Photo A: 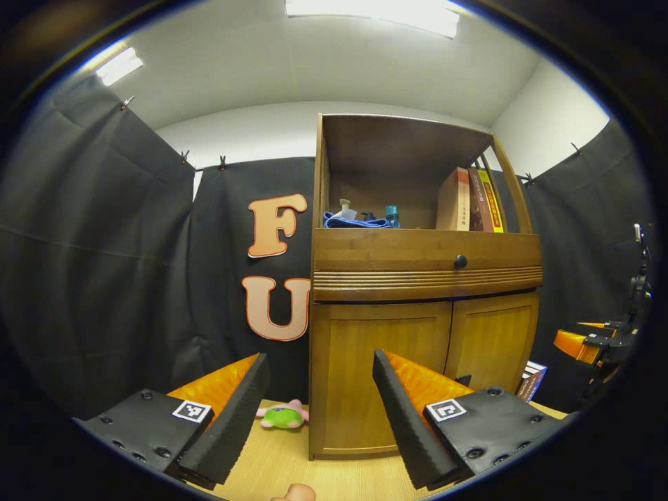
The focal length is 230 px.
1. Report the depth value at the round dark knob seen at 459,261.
37.6 cm
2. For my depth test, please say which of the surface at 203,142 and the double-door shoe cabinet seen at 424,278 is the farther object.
the surface at 203,142
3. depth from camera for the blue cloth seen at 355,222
52.0 cm
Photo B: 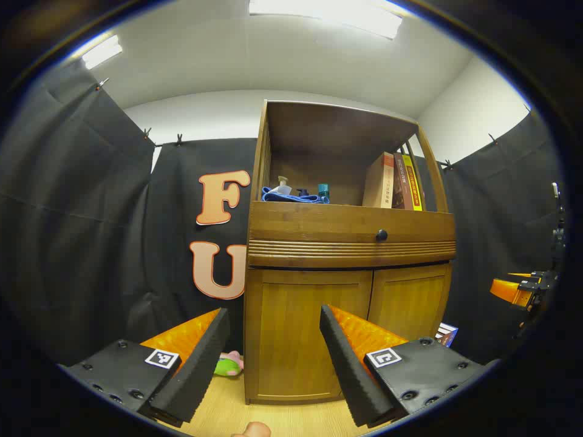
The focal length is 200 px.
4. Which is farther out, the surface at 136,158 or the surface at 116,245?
the surface at 136,158
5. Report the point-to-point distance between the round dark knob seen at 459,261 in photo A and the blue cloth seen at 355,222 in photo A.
25.9 cm
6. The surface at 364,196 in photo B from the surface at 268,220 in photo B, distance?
53.9 cm
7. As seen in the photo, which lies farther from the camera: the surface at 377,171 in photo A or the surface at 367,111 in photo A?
the surface at 367,111 in photo A
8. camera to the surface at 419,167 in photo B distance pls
103.8 cm
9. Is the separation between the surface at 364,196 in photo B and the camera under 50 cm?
no
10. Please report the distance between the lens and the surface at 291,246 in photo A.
92.6 cm
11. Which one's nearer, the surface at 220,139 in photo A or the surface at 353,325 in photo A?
the surface at 353,325 in photo A
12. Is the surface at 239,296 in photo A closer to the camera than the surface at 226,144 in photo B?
yes
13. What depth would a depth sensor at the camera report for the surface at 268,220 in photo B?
39.8 cm
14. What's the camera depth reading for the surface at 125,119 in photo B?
61.6 cm
